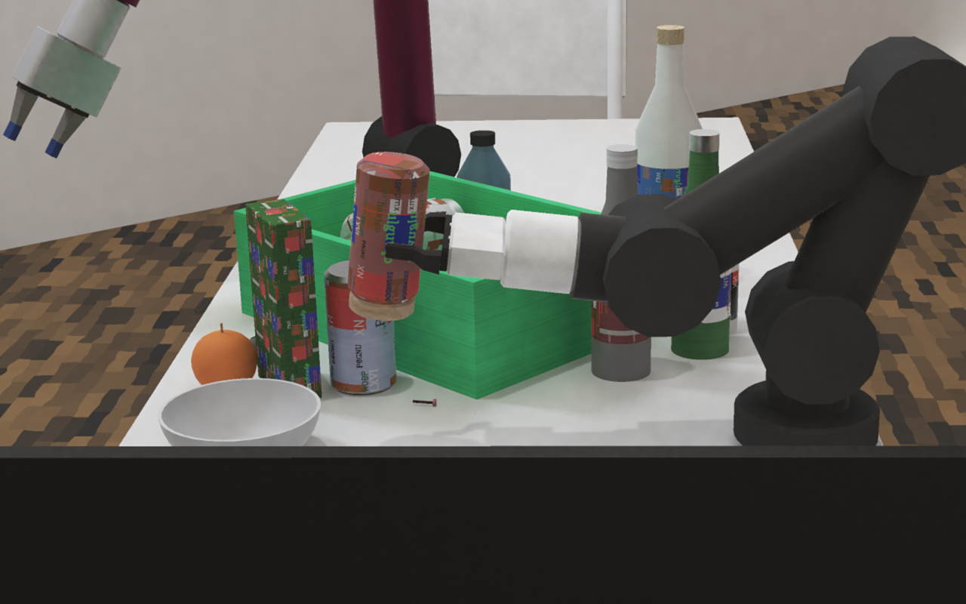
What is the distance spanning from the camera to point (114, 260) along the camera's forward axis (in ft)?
13.30

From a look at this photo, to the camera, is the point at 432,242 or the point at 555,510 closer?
the point at 555,510

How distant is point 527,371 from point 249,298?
1.215ft

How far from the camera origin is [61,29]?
175.1 centimetres

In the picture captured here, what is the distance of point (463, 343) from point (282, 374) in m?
0.18

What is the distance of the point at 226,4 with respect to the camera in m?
4.36

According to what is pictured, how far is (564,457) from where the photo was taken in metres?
1.14

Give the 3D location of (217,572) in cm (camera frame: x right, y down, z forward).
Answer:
(-19.5, 19.8, 118.3)

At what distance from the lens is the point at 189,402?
1.48 meters

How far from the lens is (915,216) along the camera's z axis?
424.9cm

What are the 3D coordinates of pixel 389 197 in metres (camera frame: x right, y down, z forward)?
(-0.078, -0.088, 1.355)

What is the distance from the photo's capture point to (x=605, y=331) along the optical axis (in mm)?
1591

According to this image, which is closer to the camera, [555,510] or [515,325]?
[555,510]

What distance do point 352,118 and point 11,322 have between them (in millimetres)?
1380

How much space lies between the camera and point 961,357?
3285mm

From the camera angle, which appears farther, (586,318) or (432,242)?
(432,242)

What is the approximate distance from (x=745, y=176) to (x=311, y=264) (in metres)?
0.43
